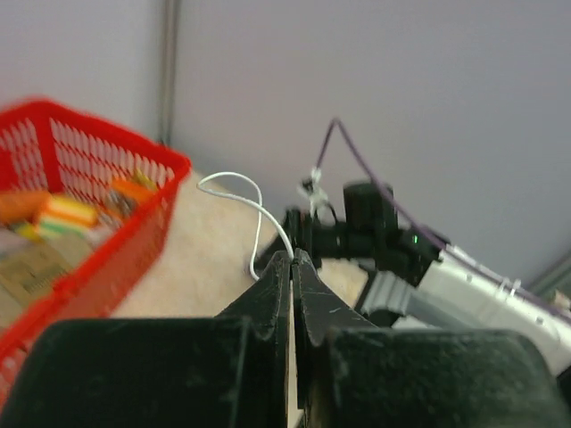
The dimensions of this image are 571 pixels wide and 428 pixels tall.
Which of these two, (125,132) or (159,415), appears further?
(125,132)

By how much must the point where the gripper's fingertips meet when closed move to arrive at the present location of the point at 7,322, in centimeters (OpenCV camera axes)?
(-34.3, 11.1, 26.8)

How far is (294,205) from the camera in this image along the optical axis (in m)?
0.96

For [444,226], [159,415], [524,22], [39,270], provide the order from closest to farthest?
[159,415]
[39,270]
[524,22]
[444,226]

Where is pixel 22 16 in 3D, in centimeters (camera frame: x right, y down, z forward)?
(-44.0, -32.6, 56.9)

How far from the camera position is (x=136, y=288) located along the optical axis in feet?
2.19

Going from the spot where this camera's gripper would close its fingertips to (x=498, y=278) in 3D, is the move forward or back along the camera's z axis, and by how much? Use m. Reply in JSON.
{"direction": "forward", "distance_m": 0.276}

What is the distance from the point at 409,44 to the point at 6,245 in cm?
75.6

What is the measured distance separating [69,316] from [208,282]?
0.995 ft

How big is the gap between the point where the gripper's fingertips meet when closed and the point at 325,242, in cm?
37.7

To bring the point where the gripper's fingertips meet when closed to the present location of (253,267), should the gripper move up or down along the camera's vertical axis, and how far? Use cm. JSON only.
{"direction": "down", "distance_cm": 6.5}

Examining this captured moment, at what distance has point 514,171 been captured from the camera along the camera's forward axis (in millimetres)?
667

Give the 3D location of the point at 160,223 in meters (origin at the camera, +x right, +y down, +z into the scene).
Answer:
(-0.226, 0.015, 0.606)

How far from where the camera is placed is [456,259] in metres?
0.44

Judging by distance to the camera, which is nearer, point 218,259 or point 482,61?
point 482,61

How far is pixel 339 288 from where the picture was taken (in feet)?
2.64

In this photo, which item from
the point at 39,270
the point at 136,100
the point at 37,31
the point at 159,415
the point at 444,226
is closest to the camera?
the point at 159,415

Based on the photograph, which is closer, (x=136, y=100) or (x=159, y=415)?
(x=159, y=415)

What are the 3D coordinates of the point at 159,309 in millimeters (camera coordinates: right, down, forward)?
(-245, 178, 648)

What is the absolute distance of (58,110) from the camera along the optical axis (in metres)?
0.62

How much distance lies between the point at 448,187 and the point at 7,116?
831 mm

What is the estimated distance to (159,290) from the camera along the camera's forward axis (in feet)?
2.22

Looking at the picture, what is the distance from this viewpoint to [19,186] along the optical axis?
0.63 metres

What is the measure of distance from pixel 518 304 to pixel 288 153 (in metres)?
0.61

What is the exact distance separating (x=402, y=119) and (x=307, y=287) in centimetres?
68.4

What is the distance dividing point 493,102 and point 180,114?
30.31 inches

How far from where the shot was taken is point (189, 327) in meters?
0.03
